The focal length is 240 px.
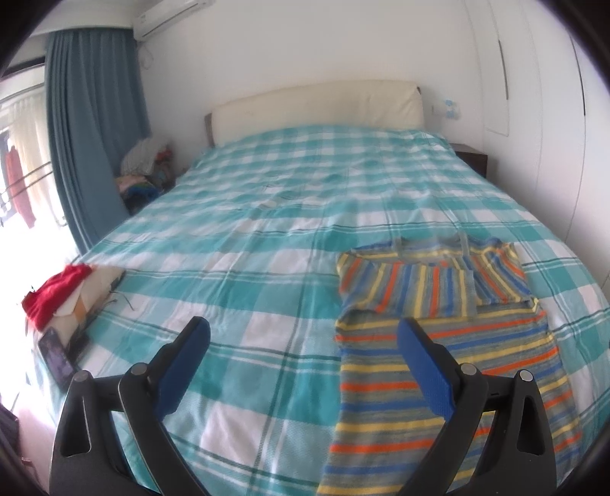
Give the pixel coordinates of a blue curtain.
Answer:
(91, 126)

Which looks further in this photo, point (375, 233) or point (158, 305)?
point (375, 233)

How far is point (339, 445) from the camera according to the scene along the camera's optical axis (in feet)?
0.616

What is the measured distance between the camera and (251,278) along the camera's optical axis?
1.499 feet

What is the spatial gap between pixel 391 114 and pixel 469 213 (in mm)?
1206

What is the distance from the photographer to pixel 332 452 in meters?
0.183

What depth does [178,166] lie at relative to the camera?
200.7 centimetres

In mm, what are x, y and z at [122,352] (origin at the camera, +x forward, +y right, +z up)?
(323, -341, -189)

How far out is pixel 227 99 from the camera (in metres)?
1.611

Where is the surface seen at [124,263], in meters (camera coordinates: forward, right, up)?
(0.613, -0.577, -0.035)

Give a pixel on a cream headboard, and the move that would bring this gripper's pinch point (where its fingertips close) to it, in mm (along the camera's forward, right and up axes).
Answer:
(316, 102), offset (1278, 104, 1082)

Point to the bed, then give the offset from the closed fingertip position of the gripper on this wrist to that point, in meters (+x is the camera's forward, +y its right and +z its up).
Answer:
[266,213], offset (0.589, -0.107, 0.157)

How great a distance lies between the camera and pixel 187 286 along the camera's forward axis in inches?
18.40

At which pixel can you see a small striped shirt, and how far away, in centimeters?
[438, 327], 29.1 centimeters

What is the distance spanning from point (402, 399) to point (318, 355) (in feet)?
0.425

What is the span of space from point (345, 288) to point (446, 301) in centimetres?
17.3

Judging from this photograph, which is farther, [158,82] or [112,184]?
[158,82]

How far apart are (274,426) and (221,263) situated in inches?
14.99

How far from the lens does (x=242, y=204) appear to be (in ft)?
2.752

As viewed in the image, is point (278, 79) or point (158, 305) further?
point (278, 79)

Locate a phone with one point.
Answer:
[57, 355]

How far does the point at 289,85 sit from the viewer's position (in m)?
1.498
